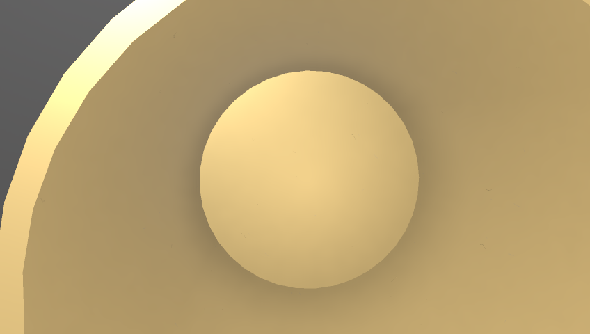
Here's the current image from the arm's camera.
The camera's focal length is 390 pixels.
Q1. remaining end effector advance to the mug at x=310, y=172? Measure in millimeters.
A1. 46

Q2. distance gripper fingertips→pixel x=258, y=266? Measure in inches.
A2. 1.5

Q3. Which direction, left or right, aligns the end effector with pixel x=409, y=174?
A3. right

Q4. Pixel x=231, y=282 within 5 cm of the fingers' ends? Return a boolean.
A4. True

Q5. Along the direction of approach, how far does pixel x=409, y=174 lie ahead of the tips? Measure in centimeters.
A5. 4.7

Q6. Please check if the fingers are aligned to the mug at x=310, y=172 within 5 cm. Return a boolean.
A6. True

